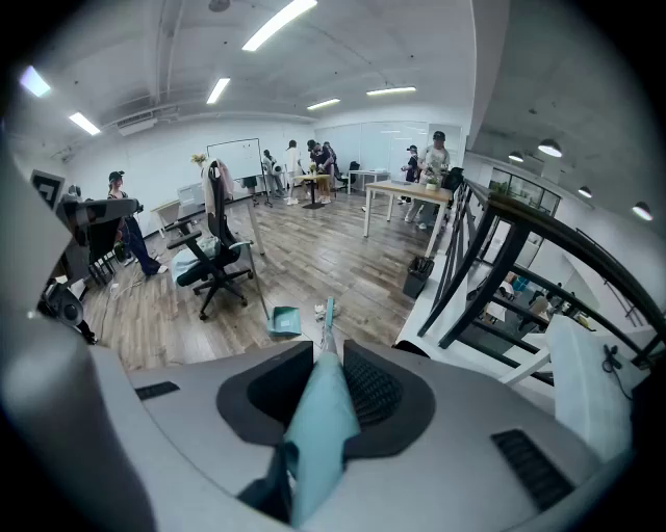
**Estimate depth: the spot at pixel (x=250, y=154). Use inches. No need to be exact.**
About 122in.

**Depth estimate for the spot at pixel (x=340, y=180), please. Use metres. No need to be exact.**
About 5.08m.

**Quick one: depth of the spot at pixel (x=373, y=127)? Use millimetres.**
About 3977mm.

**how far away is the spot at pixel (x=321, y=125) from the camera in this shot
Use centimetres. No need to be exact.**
About 499cm.

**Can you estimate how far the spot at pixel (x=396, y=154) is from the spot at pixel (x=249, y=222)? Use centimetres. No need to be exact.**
About 463cm.

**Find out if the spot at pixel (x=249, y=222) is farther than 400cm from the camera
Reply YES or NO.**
NO.

